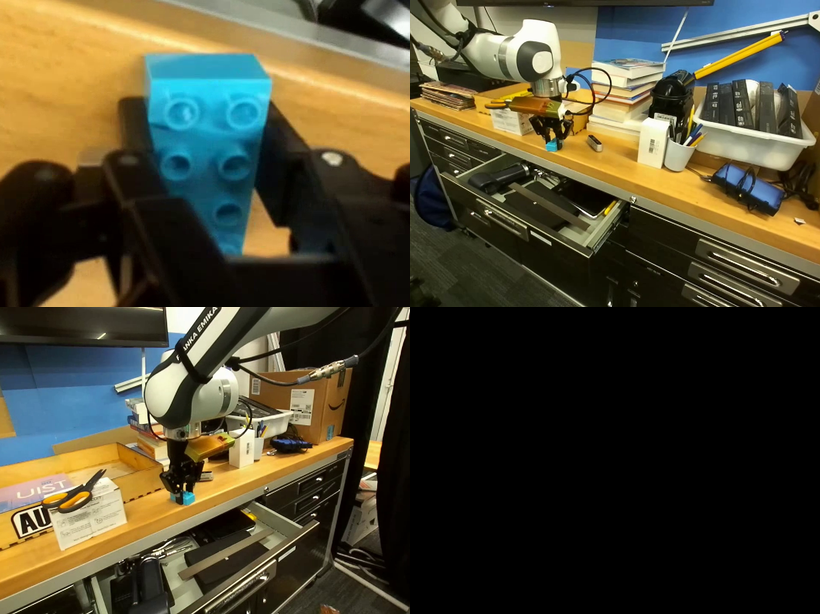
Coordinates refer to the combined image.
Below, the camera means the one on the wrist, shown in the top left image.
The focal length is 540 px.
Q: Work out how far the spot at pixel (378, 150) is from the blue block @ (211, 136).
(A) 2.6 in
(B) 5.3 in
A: (A)
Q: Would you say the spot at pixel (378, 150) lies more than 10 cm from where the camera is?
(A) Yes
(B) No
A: (A)
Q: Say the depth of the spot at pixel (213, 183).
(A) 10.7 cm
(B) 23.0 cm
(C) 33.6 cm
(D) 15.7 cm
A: (D)
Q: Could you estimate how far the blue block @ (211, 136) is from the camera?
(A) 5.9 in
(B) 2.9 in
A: (A)
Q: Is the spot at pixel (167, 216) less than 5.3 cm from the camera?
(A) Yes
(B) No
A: (B)
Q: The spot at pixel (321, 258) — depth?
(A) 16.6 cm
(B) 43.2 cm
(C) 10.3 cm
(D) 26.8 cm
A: (C)
